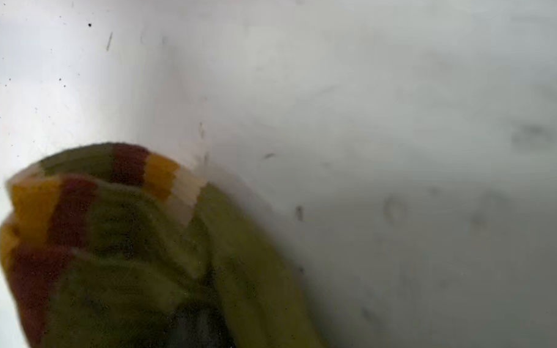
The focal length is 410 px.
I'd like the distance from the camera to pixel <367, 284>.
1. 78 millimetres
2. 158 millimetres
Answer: 1
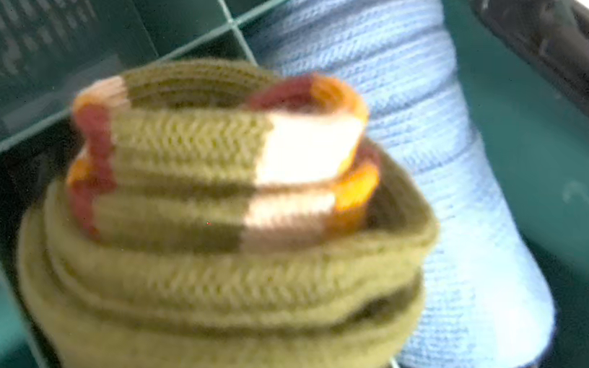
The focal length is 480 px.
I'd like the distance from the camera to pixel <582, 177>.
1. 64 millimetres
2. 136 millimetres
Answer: 2
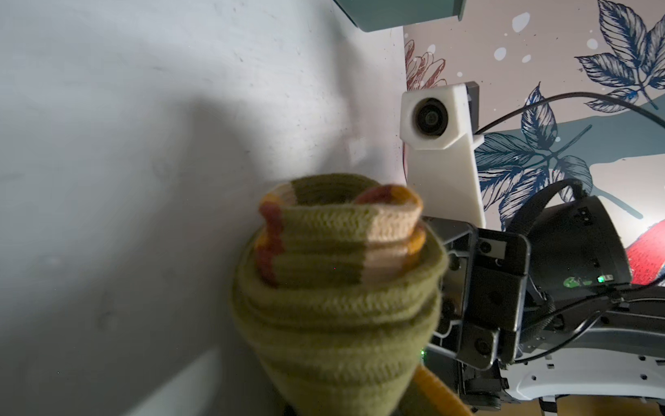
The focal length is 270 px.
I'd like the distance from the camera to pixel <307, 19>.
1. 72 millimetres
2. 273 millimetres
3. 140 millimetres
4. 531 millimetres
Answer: 3
